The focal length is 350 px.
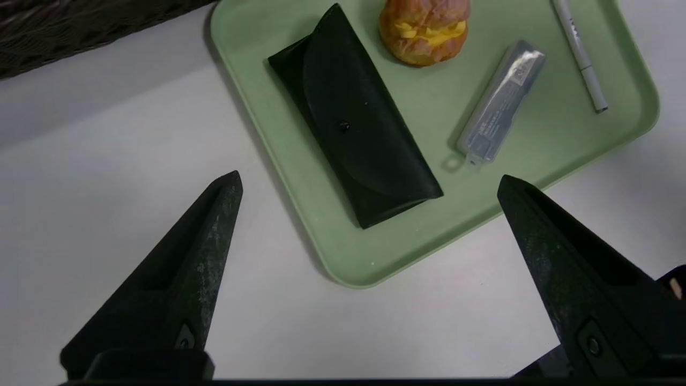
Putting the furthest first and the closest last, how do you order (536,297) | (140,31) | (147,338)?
(536,297) → (140,31) → (147,338)

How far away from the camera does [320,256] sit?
28.4 centimetres

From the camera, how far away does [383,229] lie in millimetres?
303

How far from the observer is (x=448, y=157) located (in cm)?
31.8

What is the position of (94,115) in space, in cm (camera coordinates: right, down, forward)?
(-19.7, -6.3, 27.1)

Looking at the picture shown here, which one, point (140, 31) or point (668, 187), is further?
point (668, 187)

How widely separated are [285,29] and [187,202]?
170mm

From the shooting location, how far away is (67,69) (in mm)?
270

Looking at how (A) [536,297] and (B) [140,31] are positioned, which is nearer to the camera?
(B) [140,31]

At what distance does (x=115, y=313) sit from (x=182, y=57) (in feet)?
0.90

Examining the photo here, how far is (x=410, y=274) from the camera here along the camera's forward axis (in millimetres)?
306

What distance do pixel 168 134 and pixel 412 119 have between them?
0.21 meters

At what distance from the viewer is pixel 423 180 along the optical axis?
271mm

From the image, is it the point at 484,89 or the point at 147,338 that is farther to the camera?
the point at 484,89

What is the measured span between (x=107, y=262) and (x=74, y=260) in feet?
0.08

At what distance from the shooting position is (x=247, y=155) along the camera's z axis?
11.38 inches

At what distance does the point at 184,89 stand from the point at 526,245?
0.28 metres

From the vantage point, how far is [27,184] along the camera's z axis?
0.855ft

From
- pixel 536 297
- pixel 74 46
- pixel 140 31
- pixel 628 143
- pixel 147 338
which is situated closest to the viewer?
pixel 147 338

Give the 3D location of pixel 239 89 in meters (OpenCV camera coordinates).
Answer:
(-0.085, -0.087, 0.283)

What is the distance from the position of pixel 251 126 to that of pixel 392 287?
0.604 feet

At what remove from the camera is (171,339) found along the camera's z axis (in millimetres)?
68

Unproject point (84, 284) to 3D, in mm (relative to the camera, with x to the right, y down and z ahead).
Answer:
(-198, 68, 263)
